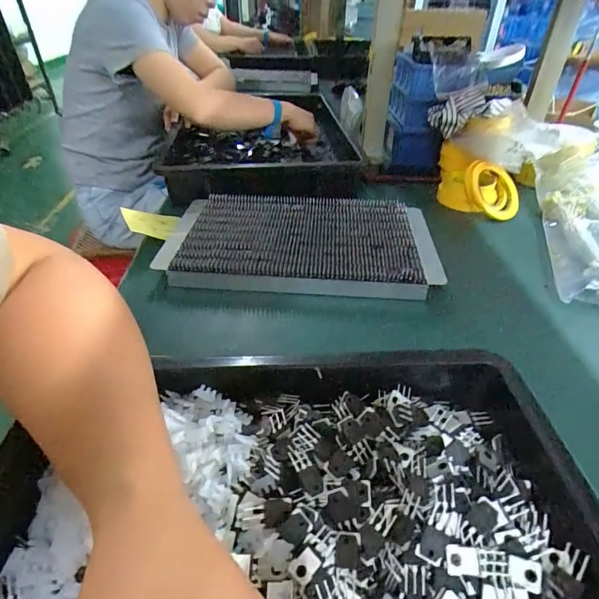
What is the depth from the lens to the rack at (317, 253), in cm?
57.9
